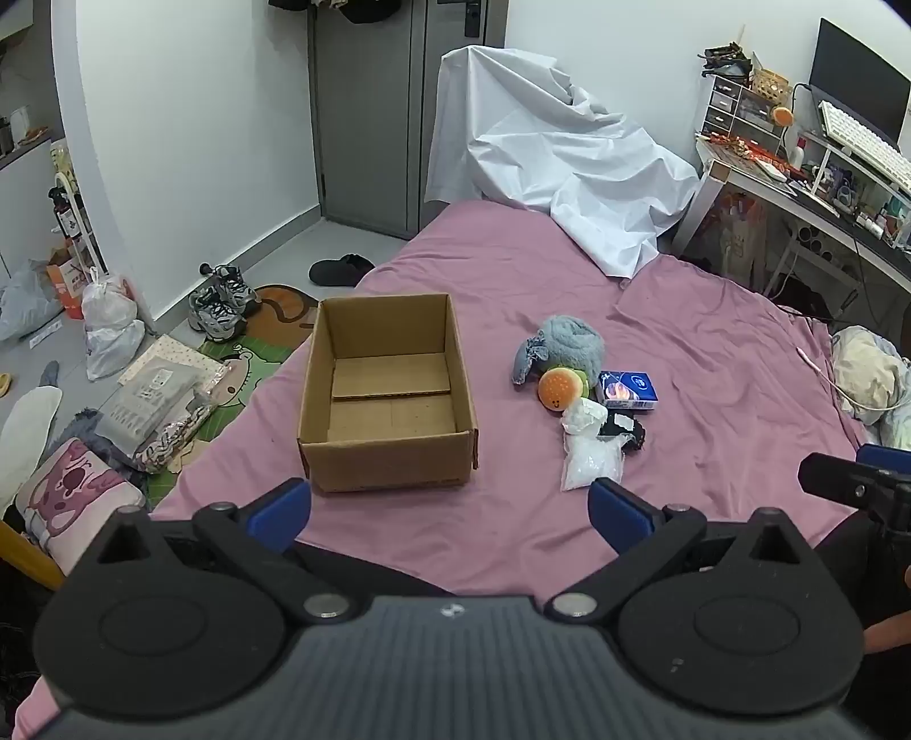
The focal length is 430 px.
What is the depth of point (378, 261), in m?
1.508
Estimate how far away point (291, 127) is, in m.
1.337
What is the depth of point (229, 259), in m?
1.359
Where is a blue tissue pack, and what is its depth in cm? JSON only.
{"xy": [615, 389], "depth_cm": 46.9}
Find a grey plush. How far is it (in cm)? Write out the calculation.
Pixel: (564, 342)
Edge pixels: (519, 349), (604, 352)
Size in pixels = √((604 - 519)² + (352 - 349)²) = 85 px
Actual size ≈ 10.1 cm
Distance from the camera = focal length · actual size / size in pixels = 430 · 10.1 / 85 = 51.1 cm
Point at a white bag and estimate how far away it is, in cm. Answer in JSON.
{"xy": [115, 332], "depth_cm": 101.2}
